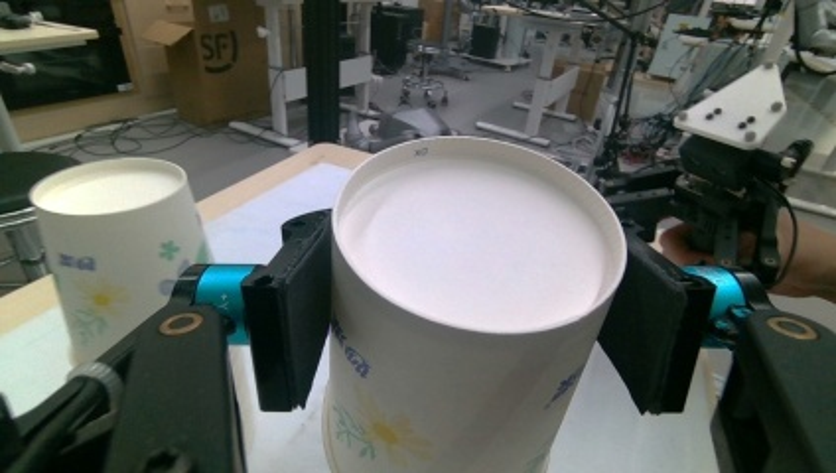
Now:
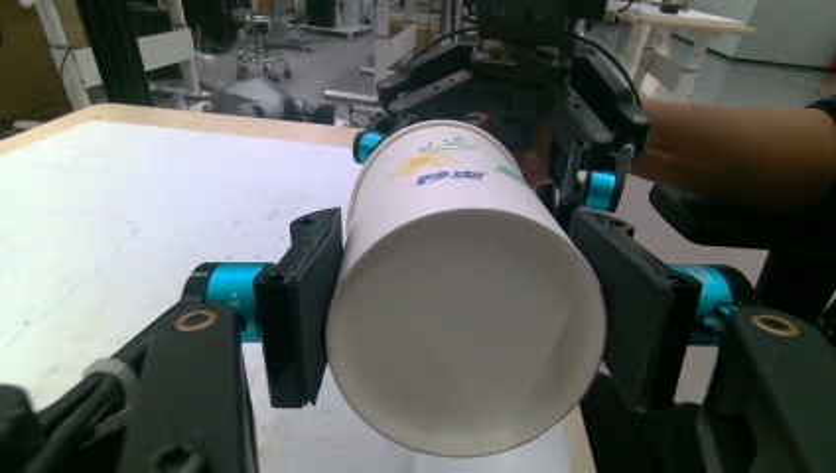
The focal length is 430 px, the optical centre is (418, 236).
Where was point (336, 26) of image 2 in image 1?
[495, 58]
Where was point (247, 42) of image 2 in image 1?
[412, 67]
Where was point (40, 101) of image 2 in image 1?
[250, 108]
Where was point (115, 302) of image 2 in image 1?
hidden
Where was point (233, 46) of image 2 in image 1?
[400, 69]
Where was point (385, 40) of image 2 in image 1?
[546, 81]
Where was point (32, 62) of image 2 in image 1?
[252, 76]
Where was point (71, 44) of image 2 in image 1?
[284, 66]
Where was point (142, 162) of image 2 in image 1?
hidden
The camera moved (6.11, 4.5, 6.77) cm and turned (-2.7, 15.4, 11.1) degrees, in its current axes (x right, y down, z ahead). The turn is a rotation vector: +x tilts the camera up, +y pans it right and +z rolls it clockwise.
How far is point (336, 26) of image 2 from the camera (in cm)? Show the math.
In image 1: (495, 58)
Lens distortion: small
Corrected for the turn = (495, 58) rotated by (2.7, -15.4, -11.1) degrees = (341, 33)
Disparity in y = 33 - 26 = 7 px, too small to triangulate
Depth by eye ≈ 456.5 cm
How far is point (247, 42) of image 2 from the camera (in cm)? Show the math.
In image 1: (412, 67)
Lens distortion: small
Corrected for the turn = (412, 67) rotated by (2.7, -15.4, -11.1) degrees = (255, 50)
Disparity in x = 255 - 247 = 8 px, too small to triangulate
Depth by eye ≈ 379.1 cm
